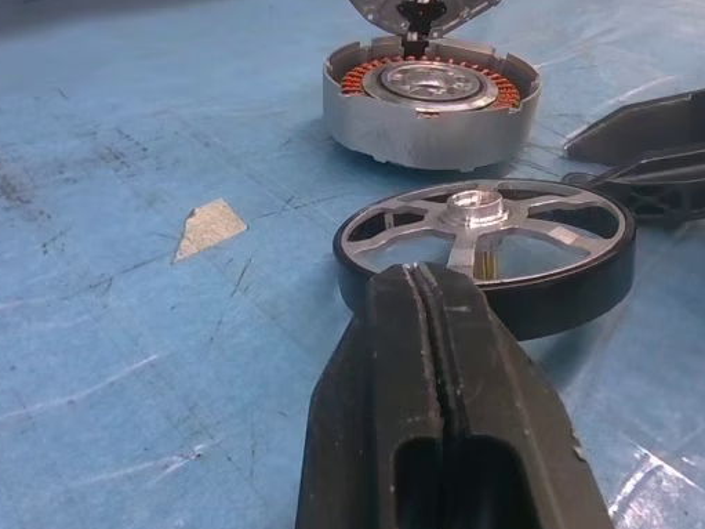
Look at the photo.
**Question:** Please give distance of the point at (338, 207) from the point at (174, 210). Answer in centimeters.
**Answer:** 6.2 centimeters

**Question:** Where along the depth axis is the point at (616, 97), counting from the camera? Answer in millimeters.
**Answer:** 295 millimeters

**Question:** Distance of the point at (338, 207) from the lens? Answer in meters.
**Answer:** 0.211 meters

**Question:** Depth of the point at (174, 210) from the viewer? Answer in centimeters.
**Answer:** 20.7 centimeters

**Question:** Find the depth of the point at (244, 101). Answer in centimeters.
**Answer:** 28.6 centimeters

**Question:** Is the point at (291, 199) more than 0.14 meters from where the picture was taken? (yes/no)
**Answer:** yes

